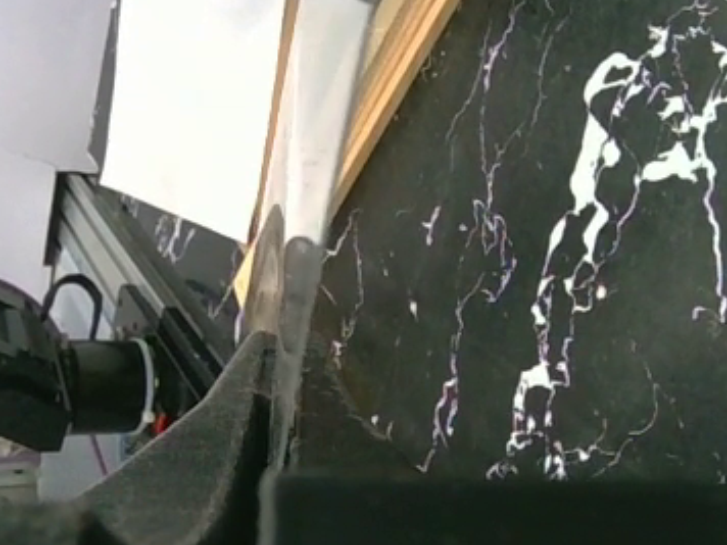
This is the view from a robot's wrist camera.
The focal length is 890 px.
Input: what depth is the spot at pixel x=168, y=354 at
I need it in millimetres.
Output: 584 mm
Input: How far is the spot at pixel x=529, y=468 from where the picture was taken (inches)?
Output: 11.9 in
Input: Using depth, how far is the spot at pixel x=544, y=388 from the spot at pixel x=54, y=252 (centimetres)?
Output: 67.5 cm
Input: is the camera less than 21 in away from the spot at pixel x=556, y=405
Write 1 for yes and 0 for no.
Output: 1
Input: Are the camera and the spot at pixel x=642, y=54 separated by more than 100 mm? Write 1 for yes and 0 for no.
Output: 1
